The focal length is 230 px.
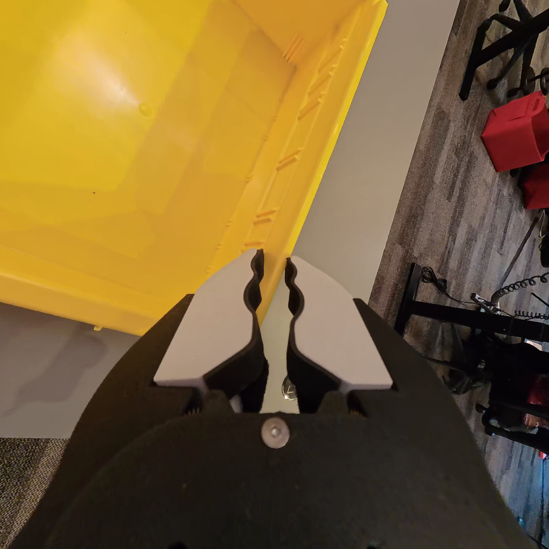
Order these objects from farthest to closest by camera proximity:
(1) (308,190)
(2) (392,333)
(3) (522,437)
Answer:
(3) (522,437)
(1) (308,190)
(2) (392,333)

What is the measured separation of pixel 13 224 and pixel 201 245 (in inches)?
4.57

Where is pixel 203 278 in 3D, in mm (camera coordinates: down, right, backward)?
(3, -63, -204)

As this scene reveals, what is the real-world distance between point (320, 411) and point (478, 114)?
2.625 meters

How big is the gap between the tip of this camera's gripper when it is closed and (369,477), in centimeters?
11.3

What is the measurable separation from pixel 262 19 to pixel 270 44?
1.7 centimetres

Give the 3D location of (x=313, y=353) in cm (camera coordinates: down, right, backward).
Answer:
(2.4, 1.2, -7.1)

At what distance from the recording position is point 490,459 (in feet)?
7.704

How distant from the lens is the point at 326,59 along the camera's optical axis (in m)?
0.183

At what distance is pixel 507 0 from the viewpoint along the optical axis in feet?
5.696

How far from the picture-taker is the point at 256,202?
18.5 cm

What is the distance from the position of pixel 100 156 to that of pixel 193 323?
164 mm

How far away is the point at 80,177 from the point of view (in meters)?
0.160

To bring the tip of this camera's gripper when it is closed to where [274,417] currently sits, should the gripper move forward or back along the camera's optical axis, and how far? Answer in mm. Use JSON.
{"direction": "back", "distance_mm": 91}

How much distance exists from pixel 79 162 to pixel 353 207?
0.265 m

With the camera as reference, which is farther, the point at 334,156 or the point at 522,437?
the point at 522,437

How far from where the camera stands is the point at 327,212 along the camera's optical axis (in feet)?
0.880

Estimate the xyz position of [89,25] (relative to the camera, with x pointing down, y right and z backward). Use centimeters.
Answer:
(-17.0, -12.6, -15.7)

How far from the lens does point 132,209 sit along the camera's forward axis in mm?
176

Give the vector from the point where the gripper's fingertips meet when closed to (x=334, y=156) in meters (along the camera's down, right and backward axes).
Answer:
(-0.127, 0.070, -0.124)

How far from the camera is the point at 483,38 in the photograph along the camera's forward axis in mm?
1637

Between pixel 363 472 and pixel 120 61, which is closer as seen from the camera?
pixel 363 472

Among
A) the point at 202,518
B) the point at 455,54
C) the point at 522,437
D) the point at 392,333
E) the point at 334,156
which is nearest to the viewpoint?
the point at 202,518

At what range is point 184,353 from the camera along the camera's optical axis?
70mm

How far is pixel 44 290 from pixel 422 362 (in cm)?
16.8

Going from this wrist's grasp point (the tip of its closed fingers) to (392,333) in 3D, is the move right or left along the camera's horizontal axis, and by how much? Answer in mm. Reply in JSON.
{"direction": "right", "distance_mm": 40}

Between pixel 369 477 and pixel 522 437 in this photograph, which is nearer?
pixel 369 477
